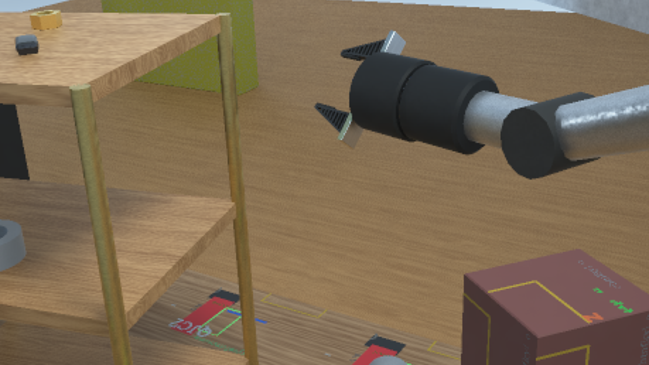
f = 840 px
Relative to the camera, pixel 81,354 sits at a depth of 74.0 cm.
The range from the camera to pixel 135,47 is 53.2 cm.
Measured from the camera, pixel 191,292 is 86.3 cm away.
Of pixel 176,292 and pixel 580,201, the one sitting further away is pixel 580,201.
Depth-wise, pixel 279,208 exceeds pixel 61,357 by 181.7 cm.
